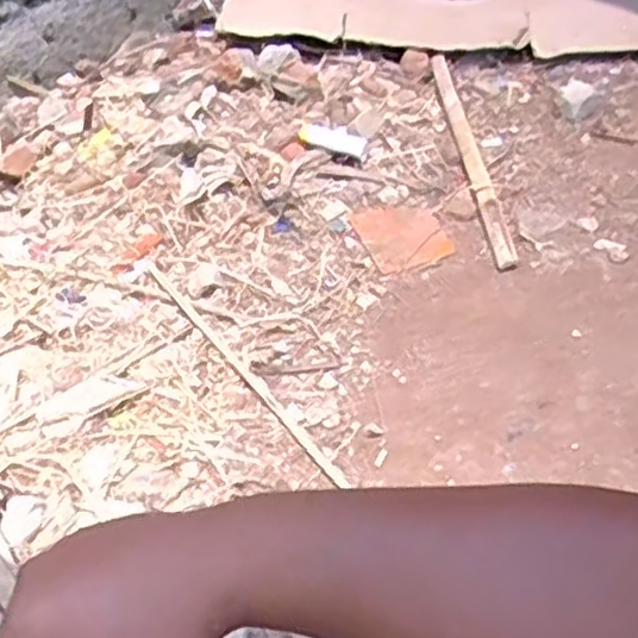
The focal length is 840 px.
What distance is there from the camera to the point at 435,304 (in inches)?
47.66

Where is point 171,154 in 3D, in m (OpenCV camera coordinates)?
(-0.244, -0.274, 1.401)

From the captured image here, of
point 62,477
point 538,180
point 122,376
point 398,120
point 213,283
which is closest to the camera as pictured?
point 62,477

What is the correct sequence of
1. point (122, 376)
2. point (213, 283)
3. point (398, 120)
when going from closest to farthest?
point (122, 376) < point (213, 283) < point (398, 120)

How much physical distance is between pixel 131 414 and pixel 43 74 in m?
0.938

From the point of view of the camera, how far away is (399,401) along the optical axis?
1068 mm

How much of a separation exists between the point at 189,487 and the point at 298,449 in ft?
0.448

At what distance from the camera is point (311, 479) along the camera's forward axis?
1001 mm

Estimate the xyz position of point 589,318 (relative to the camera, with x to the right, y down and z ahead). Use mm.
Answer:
(375, -1, 1150)

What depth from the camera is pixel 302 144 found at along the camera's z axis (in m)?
1.444

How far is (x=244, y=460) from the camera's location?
100.6 centimetres

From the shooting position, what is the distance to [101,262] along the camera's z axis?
4.158 ft

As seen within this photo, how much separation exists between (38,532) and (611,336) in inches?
30.55

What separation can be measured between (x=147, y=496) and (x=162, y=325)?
0.907 feet

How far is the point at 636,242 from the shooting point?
1257 mm

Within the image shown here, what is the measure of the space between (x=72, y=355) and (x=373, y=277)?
44.1 cm

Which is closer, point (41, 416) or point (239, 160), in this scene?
point (41, 416)

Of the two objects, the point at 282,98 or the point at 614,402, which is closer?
the point at 614,402

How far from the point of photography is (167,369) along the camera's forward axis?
111.4 centimetres

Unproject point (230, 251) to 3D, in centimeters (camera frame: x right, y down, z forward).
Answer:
(-13.4, -10.2, 127.6)

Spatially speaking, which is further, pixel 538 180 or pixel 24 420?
pixel 538 180

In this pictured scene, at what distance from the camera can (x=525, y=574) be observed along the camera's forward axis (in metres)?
0.353

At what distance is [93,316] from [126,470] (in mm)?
273
